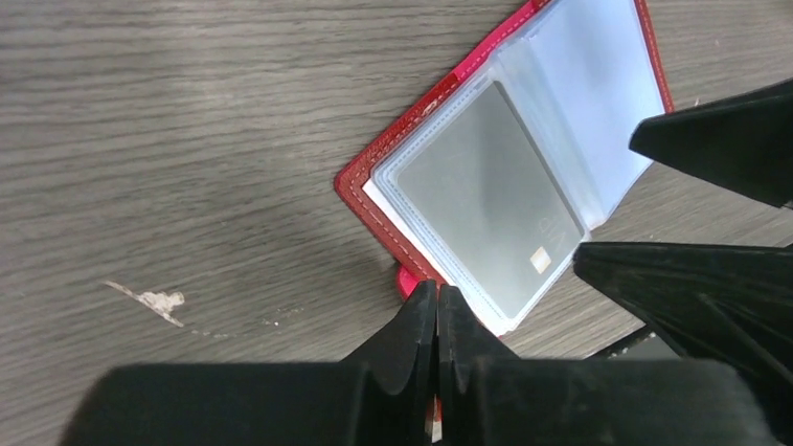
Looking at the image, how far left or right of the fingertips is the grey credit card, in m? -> Right by 0.016m.
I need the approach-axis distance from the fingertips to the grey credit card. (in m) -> 0.045m.
